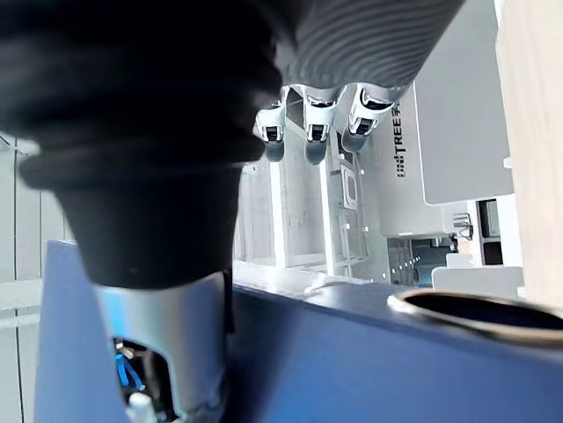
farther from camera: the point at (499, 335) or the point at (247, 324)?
the point at (247, 324)
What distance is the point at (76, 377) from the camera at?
17.6cm
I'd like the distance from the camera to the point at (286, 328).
9.2cm
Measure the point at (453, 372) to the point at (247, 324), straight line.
6.4cm
